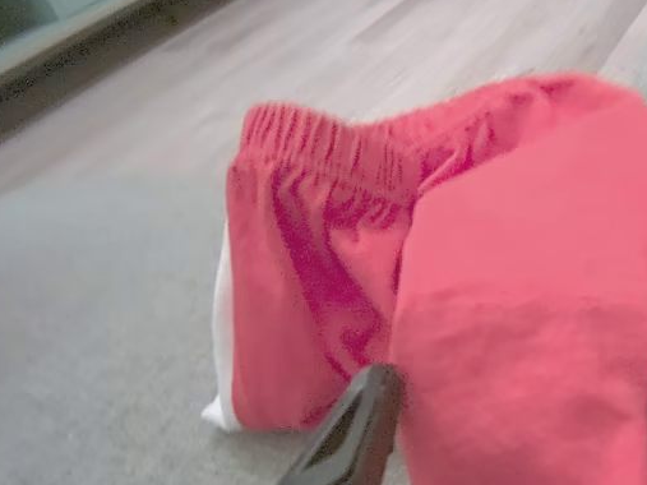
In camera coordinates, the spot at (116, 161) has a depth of 160 cm.
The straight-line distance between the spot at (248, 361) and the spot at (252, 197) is 4 cm.
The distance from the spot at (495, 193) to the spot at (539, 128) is 6 cm.
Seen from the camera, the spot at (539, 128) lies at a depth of 19 cm.
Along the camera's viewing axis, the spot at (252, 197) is 17 cm out.
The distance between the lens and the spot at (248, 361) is 17 cm.
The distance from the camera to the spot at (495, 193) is 14 cm.
